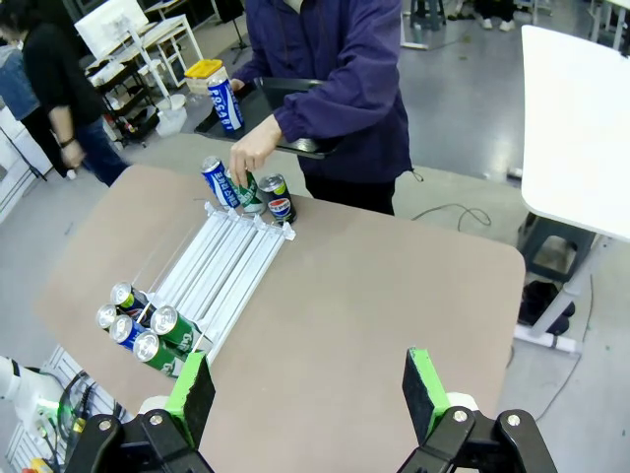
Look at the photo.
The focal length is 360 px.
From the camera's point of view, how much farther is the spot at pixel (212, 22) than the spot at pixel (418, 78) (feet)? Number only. 6.2
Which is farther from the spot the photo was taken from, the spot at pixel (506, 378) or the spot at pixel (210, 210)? spot at pixel (506, 378)
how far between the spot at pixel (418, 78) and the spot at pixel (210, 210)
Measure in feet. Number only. 7.8
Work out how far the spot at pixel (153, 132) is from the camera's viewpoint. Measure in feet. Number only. 9.3
